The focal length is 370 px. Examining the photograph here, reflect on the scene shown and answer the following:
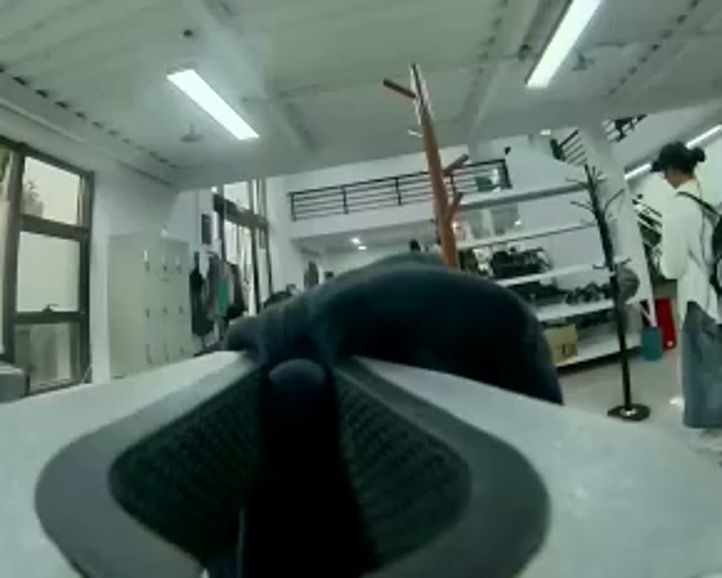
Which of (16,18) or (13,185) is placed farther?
(13,185)

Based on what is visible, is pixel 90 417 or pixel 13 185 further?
pixel 13 185

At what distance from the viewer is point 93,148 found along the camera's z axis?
3043 mm

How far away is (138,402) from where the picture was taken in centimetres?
8.4

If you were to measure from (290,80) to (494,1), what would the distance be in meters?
1.71

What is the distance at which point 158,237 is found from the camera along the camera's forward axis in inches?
136.40

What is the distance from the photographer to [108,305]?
329.2 centimetres

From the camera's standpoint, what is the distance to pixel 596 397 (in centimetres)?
294.6

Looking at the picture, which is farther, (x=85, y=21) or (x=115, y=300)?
(x=115, y=300)

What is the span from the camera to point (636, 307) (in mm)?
3876

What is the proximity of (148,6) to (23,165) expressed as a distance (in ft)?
6.64

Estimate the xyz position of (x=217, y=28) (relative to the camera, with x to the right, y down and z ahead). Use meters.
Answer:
(-0.811, -1.464, 1.705)

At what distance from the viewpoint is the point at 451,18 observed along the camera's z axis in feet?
7.20

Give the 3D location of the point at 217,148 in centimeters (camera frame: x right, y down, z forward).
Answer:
(-165.5, -157.3, 393.2)

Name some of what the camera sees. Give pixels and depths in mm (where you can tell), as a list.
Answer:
- rack [436,163]: 853 mm
- cap [387,332]

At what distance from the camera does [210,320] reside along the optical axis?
15.622 ft

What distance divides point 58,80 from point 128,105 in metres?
0.67

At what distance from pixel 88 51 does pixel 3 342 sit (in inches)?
96.29
